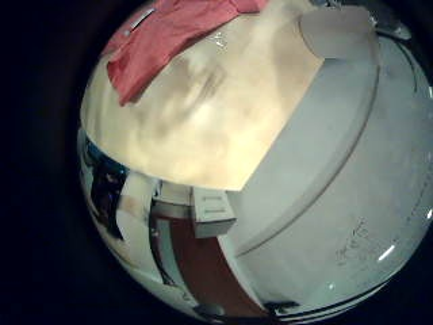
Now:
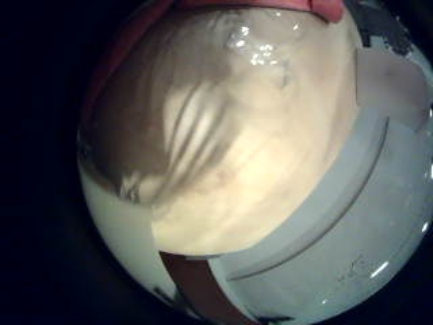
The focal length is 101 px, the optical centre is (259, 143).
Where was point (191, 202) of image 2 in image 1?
[186, 99]
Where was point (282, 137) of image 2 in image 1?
[228, 66]
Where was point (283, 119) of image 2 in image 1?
[227, 58]
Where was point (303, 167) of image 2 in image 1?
[255, 90]
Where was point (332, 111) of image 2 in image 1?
[270, 54]
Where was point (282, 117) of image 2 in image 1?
[226, 57]
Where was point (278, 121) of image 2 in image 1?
[224, 58]
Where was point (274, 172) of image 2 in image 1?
[229, 86]
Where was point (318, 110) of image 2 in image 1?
[253, 53]
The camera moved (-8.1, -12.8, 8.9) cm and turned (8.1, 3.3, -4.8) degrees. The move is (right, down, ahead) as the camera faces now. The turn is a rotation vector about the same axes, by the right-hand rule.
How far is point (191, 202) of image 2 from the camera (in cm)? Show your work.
Same point in image 1: (186, 99)
Lens distortion: too large to triangulate
Depth ≈ 7.4 cm
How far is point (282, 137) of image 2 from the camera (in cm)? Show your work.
Same point in image 1: (228, 66)
Lens distortion: too large to triangulate
Depth ≈ 9.6 cm
